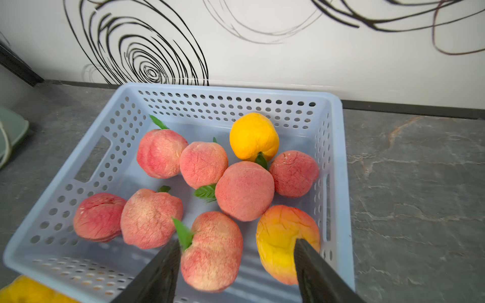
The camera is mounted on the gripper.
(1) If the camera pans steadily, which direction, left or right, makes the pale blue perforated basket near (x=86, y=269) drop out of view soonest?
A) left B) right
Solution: B
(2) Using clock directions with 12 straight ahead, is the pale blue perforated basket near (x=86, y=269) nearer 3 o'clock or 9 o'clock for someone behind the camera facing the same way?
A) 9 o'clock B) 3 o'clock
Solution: A
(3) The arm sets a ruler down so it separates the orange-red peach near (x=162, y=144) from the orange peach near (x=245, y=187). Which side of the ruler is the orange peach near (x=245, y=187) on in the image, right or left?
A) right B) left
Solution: A
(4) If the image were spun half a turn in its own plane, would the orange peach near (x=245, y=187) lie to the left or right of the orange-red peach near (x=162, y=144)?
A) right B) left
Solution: B
